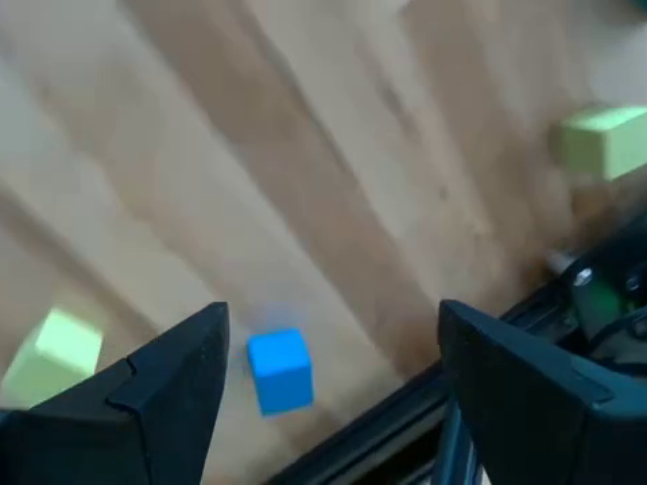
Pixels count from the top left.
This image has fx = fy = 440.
Which side would I find the small blue block located at [281, 363] on relative to my fingers, left or right?
(A) right
(B) left
(B)
Shift needed to aim at the yellow-green block located at [607, 134], excluding any forward motion?
(A) right by 6 inches / down by 1 inch
(B) left by 6 inches / down by 1 inch
(C) left by 6 inches / up by 1 inch
(D) right by 6 inches / up by 1 inch
(D)
Does pointing the jaws straight at the small blue block located at [281, 363] require an upward or a downward shift in the gripper camera image?
(A) down
(B) up
(A)
By how much should the gripper move forward to bring its tips level with the yellow-green block located at [607, 134]?
(A) 2 inches
(B) 5 inches
(C) 4 inches
(B)
